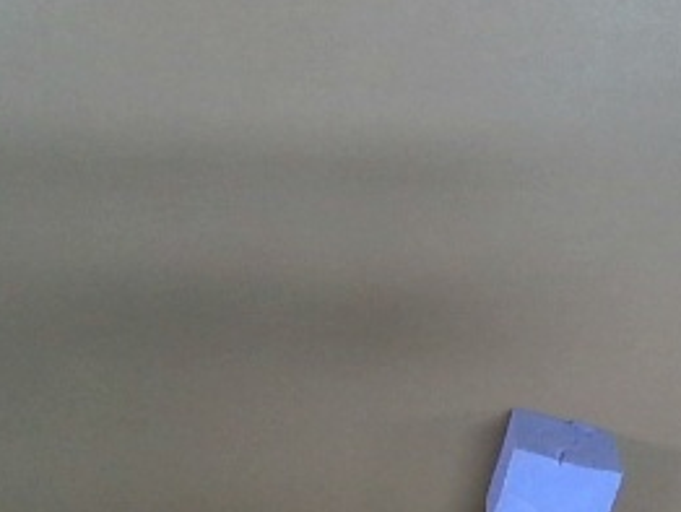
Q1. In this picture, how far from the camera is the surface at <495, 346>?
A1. 59.4 centimetres

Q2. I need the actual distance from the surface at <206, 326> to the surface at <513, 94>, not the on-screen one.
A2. 22.6 centimetres

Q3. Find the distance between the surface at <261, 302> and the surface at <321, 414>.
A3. 7.6 centimetres

